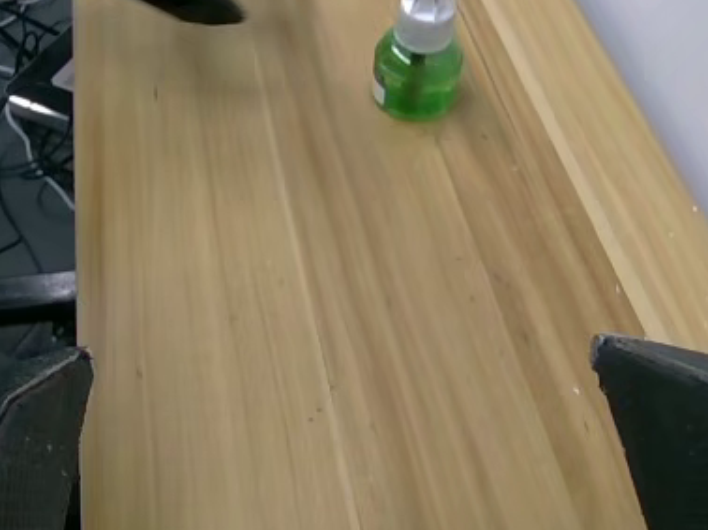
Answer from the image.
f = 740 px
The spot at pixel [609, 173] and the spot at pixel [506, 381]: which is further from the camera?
The spot at pixel [609, 173] is further.
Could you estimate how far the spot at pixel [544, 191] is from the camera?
Depth: 36.8 cm.
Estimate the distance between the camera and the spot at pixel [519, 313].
Roughly 32.7 cm.
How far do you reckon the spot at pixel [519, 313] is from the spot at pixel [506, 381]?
About 3.5 cm, straight-line.
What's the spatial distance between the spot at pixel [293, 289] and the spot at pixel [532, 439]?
My estimate is 11.6 cm.
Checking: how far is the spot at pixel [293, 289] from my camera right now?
It's about 32.0 cm away.
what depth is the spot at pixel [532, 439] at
Somewhere near 29.4 cm.
